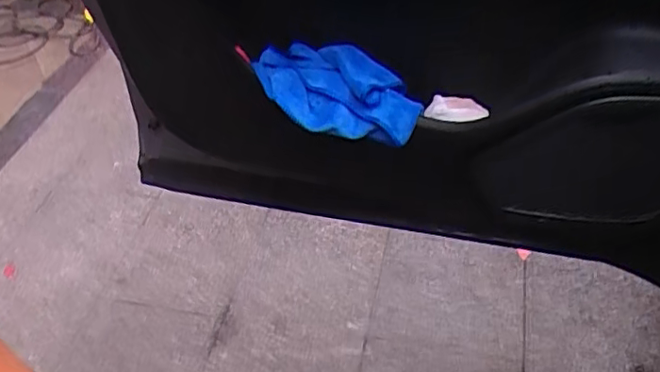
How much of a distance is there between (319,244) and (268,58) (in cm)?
70.2

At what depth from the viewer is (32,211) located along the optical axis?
161.8cm

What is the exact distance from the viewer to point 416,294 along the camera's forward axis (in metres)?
1.285

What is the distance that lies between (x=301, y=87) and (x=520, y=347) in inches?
29.15

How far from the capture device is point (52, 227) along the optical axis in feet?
5.111

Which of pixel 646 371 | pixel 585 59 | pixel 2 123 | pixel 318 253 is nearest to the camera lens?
pixel 585 59

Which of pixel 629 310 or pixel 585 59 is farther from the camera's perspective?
pixel 629 310

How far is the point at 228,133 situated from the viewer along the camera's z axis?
935 millimetres

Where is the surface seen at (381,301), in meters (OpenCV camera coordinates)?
(0.111, 0.248, 1.268)

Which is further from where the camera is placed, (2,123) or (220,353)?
(2,123)

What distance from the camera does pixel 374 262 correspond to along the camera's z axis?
135.8 cm

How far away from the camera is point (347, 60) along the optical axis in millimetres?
760

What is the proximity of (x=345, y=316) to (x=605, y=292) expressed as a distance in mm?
552

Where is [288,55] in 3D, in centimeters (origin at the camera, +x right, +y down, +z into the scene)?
(-5.6, -17.3, 78.1)

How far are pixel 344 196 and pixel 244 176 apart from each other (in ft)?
0.636

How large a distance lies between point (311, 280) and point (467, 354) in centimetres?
36.6

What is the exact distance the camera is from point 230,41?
0.802 meters

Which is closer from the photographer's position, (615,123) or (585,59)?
(615,123)

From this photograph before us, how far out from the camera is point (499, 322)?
1221 mm

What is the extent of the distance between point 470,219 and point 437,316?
47.3 cm

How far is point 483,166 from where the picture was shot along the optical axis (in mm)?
710

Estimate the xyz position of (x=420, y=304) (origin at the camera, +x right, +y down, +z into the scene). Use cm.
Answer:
(19.6, 25.4, 126.7)

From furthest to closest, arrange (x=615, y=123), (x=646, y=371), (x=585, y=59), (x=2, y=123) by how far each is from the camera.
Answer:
(x=2, y=123) > (x=646, y=371) > (x=585, y=59) > (x=615, y=123)
